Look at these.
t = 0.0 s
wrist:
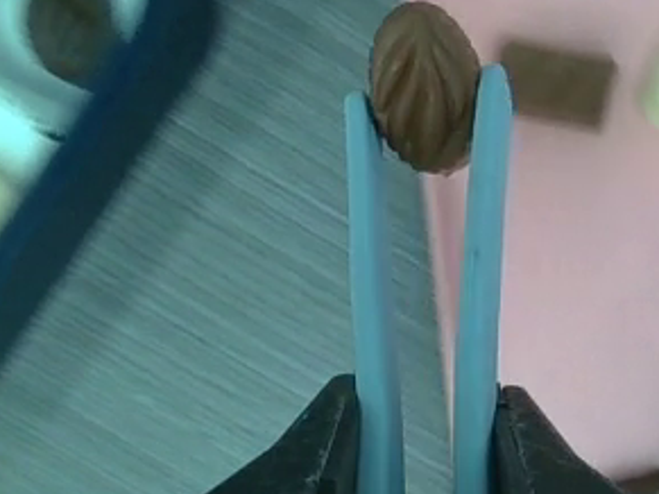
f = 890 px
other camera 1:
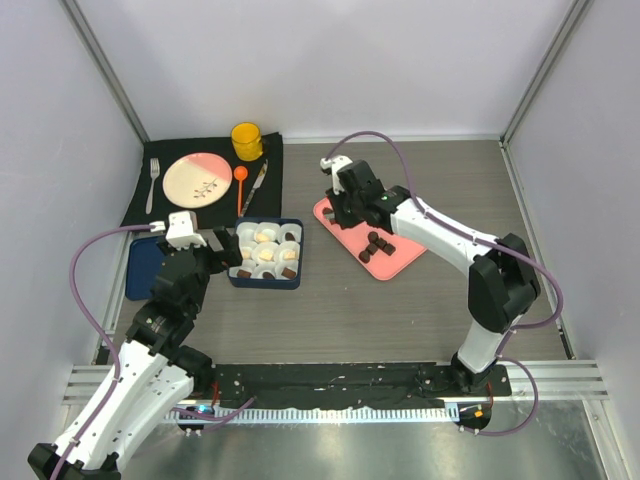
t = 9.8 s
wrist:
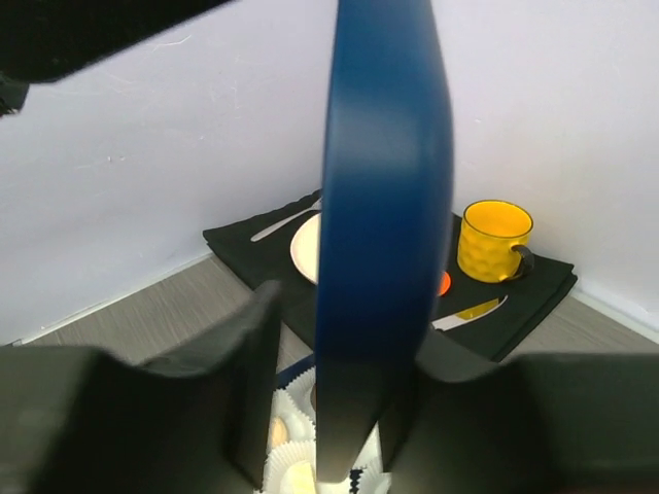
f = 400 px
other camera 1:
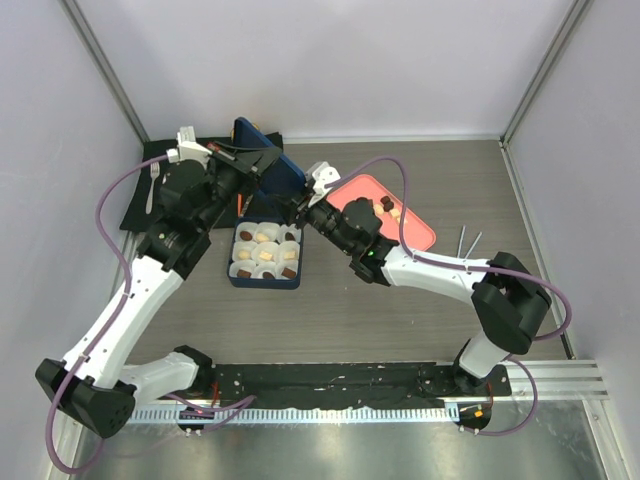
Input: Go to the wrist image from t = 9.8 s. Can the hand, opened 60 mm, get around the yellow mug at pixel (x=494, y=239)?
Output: no
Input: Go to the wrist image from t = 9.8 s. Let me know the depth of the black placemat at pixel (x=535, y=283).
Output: 541 mm
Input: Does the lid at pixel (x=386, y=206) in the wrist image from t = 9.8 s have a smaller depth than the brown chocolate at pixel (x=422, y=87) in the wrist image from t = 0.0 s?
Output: yes
